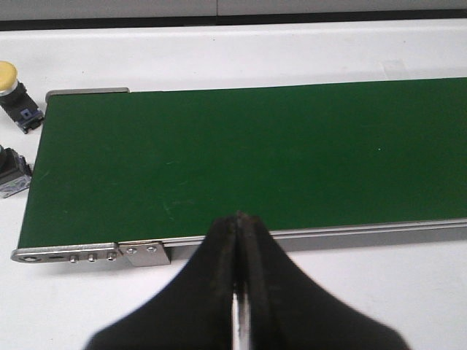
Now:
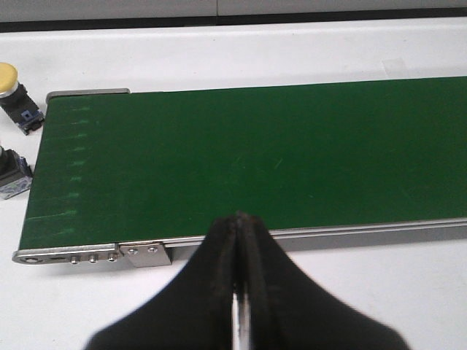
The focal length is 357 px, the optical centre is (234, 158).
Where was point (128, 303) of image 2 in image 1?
[126, 303]
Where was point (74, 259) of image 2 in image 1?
[72, 258]
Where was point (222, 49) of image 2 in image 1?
[221, 49]
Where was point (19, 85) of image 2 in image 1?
[18, 84]
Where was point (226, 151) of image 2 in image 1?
[226, 151]
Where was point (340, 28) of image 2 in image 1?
[339, 29]
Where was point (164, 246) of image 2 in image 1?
[163, 246]
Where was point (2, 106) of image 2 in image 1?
[2, 105]
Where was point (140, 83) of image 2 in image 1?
[140, 82]
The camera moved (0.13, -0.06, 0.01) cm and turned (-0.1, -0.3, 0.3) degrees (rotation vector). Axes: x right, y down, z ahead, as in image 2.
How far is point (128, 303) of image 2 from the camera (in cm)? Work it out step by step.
In image 1: (126, 303)
Lens distortion: small
With the camera's turn undone = (126, 303) rotated by (0.1, 0.3, -0.3) degrees = (129, 303)
Parallax in x = 129 - 128 = 1 px, too small to triangulate
Depth by eye ~ 32.4 cm
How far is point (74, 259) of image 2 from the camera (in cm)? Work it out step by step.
In image 1: (72, 258)
Lens distortion: small
With the camera's turn undone = (72, 258) rotated by (0.1, 0.3, -0.3) degrees = (75, 258)
Parallax in x = 75 - 74 = 1 px, too small to triangulate
Depth by eye ~ 28.0 cm
